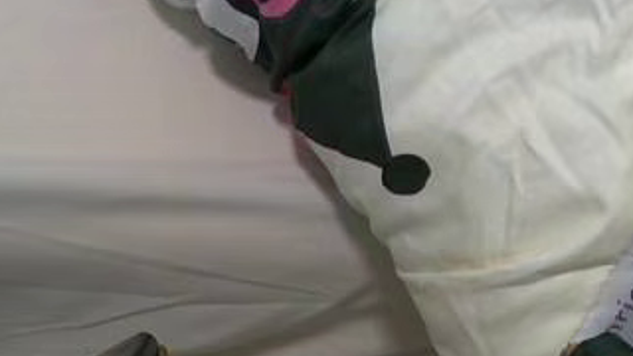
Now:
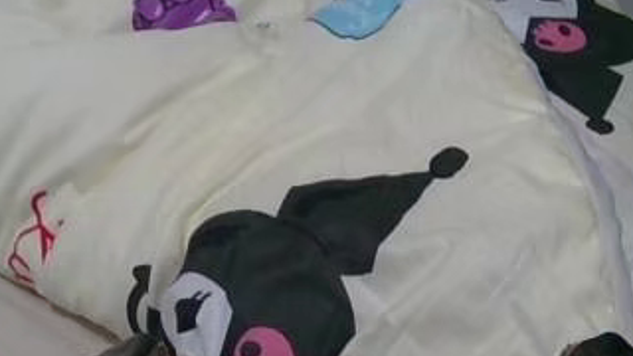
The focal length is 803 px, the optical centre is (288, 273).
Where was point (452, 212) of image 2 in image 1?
out of view
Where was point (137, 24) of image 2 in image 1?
out of view
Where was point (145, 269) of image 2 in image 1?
out of view
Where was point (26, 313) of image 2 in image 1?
out of view
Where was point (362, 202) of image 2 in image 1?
out of view
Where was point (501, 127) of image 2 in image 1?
out of view
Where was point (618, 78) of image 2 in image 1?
out of view
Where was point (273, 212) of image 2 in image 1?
out of view
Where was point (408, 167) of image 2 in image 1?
out of view
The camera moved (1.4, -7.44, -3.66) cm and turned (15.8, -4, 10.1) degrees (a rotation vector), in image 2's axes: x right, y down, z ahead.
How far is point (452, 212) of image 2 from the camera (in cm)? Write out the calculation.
Same point in image 1: out of view, so can't triangulate
Depth by eye: about 36.2 cm
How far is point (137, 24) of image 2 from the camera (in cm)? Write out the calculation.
Same point in image 1: out of view, so can't triangulate
Depth by eye: about 62.2 cm
